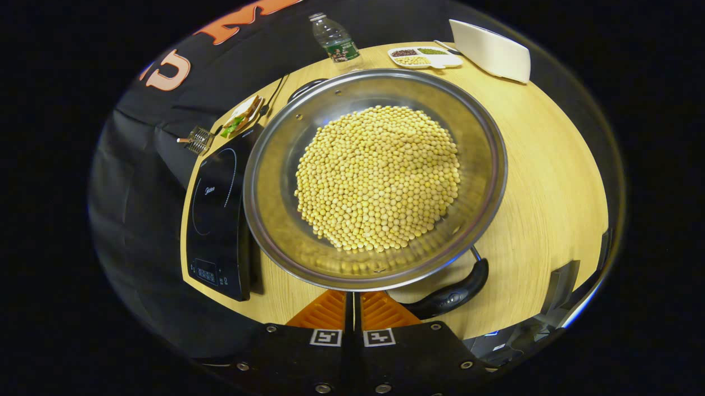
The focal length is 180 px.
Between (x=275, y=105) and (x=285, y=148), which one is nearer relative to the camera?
(x=285, y=148)

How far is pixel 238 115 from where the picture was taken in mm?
360

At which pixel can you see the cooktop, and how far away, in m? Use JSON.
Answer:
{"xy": [215, 222], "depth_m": 0.234}

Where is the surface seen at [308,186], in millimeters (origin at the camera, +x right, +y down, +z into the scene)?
(-52, -16, 210)

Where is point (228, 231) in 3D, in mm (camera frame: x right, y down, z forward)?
(-183, 55, 214)

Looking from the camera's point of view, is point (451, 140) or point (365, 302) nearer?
point (365, 302)

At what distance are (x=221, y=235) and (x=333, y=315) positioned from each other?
238 mm

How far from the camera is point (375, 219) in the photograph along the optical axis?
0.17m

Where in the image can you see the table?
[547, 183]

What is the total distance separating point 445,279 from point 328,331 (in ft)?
0.44

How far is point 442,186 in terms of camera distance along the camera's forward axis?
6.11 inches

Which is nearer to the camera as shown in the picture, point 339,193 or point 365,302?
point 365,302

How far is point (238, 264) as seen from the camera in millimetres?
190

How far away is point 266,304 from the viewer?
205 mm

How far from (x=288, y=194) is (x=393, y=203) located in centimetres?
12.8

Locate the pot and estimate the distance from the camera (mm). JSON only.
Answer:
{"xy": [271, 188], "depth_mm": 205}

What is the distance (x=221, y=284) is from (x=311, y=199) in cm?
21.5

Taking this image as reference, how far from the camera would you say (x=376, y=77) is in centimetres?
17.2

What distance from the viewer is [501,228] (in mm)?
133

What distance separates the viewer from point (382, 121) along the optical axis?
198mm
